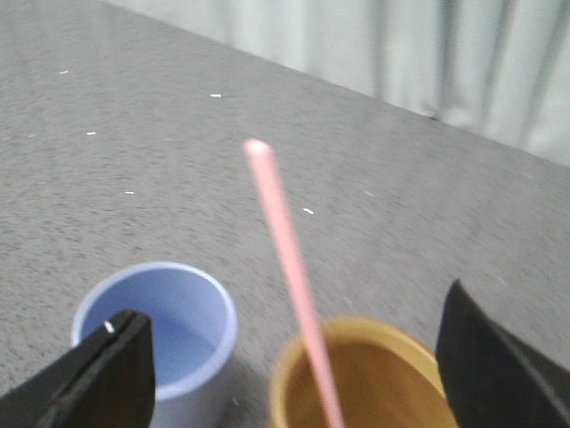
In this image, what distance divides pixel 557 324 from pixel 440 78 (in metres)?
0.33

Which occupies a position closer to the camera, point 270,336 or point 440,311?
point 270,336

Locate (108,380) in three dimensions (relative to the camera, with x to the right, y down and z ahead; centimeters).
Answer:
(-3.2, 3.0, 9.2)

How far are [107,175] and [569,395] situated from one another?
49.1 cm

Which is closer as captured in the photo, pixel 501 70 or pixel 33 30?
pixel 501 70

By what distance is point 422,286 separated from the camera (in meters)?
0.43

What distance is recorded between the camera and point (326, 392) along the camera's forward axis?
0.732 feet

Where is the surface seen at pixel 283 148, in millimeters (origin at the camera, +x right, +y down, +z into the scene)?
(-2, -77, 573)

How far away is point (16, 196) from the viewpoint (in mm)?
470

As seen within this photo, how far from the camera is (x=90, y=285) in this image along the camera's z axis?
39.9 cm

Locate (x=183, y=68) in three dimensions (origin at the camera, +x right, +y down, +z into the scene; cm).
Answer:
(-14.5, -20.6, 70.2)

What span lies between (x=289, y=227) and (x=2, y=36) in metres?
0.72

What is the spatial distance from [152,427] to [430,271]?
0.28m

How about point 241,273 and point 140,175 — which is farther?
point 140,175

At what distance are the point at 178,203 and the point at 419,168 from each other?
0.28 metres

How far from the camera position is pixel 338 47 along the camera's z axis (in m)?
0.68

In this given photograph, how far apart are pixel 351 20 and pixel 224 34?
0.736 feet

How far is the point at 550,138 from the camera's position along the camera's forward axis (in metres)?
0.59

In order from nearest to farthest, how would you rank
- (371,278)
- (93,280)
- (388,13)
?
(93,280)
(371,278)
(388,13)

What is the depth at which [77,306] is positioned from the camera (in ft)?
1.26

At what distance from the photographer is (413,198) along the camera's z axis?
52.4cm

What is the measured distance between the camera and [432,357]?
0.754 feet

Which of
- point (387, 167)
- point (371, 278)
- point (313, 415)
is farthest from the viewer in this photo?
point (387, 167)
